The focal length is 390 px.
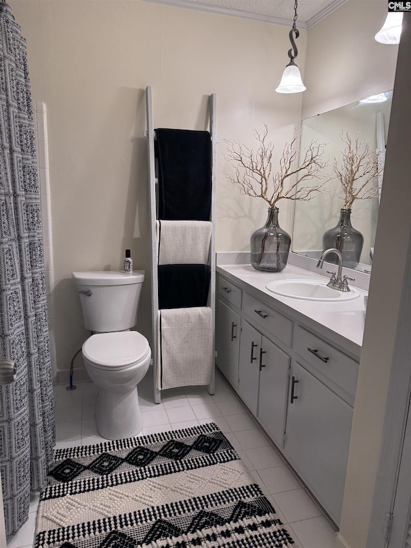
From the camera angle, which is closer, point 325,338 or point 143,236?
point 325,338

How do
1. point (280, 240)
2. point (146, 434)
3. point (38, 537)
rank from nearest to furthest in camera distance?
point (38, 537), point (146, 434), point (280, 240)

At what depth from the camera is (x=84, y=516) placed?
5.13ft

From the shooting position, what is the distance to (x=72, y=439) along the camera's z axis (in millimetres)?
2051

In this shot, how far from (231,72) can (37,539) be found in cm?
268

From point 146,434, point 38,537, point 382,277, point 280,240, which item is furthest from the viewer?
point 280,240

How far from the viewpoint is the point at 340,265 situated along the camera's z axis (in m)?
1.99

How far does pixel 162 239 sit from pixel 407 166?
1.47 meters

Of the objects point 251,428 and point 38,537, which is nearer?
point 38,537

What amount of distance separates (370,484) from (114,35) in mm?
2591

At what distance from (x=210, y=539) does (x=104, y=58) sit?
2.54 metres

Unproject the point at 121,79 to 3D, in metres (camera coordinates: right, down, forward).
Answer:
(-0.52, -1.19, 2.38)

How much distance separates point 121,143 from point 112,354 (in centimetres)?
132

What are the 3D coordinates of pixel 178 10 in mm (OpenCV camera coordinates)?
(-164, -1616, 2379)

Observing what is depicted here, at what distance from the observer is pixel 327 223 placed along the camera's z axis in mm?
2418

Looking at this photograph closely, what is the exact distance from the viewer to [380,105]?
78.1 inches

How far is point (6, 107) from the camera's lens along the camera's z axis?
1.35 metres

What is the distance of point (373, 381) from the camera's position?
48.2 inches

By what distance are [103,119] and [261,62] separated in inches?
43.8

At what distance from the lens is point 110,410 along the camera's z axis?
2068mm

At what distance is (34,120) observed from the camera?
7.39 feet

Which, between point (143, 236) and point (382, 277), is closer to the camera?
point (382, 277)

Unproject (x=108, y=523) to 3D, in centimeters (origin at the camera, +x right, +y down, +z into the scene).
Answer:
(-39, 99, 154)
